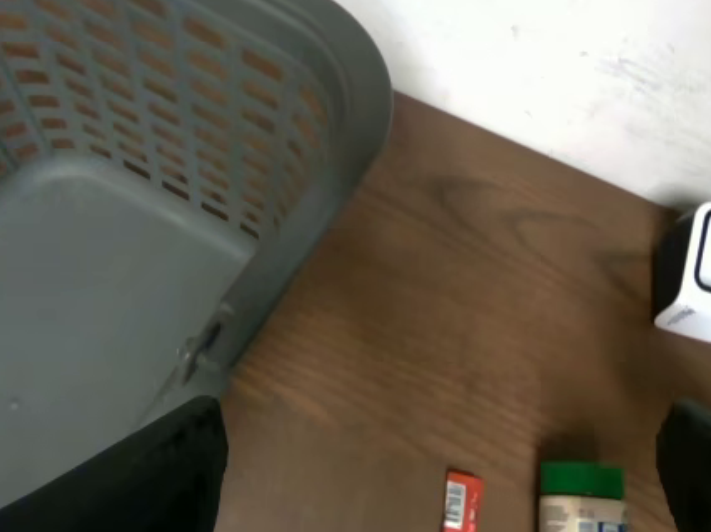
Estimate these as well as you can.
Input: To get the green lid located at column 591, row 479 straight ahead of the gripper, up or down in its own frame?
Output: down
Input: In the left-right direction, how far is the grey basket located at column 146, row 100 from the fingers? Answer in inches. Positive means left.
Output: +8
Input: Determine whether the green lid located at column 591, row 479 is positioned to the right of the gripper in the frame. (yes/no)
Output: Yes
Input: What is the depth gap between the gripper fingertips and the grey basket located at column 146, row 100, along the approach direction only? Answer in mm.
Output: 312
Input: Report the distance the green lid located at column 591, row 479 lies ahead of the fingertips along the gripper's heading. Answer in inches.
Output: 9
